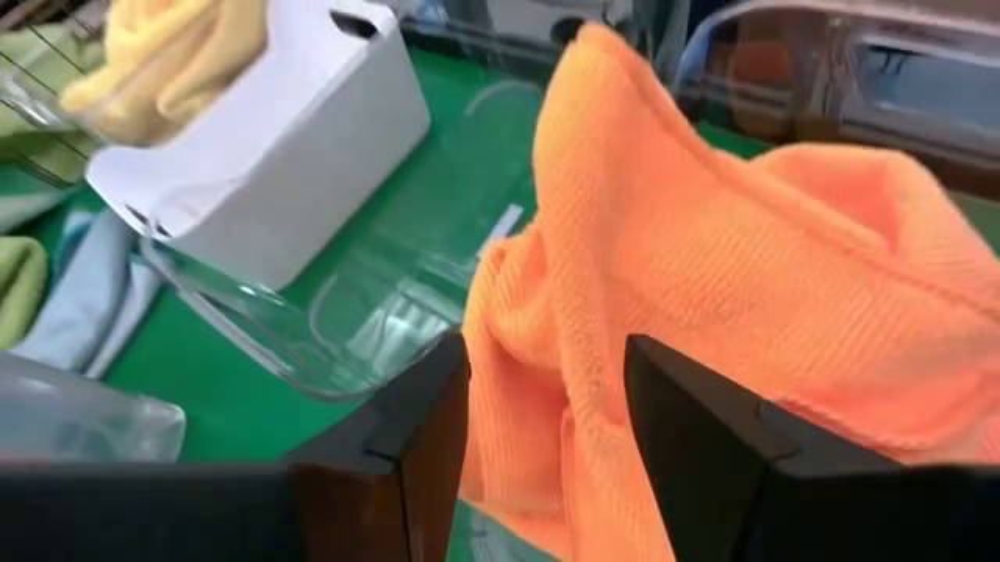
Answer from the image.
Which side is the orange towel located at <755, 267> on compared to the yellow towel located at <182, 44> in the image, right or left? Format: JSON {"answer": "right"}
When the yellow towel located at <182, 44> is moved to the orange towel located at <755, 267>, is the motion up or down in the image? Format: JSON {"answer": "down"}
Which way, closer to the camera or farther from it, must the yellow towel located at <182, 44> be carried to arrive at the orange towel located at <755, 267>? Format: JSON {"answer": "closer"}
